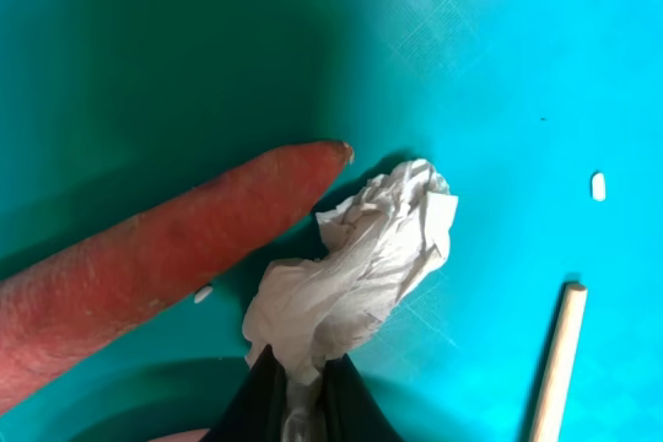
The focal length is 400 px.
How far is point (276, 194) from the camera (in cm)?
7.4
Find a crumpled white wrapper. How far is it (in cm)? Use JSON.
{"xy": [365, 265], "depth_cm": 8.7}
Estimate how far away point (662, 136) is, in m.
0.083
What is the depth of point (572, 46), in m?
0.075
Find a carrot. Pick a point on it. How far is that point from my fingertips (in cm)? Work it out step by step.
Where the fingertips would meet: at (300, 363), depth ≈ 9.5 cm
Carrot: at (120, 295), depth ≈ 7.8 cm
Ahead = object depth − fingertip depth = 7.8 − 9.5 = -1.7 cm
Right of the fingertips ≈ -3.5 cm
Down from the fingertips ≈ -1.9 cm
Straight-line distance = √(ahead² + right² + down²) = √((-1.7)² + (-3.5)² + (-1.9)²) = 4.3 cm
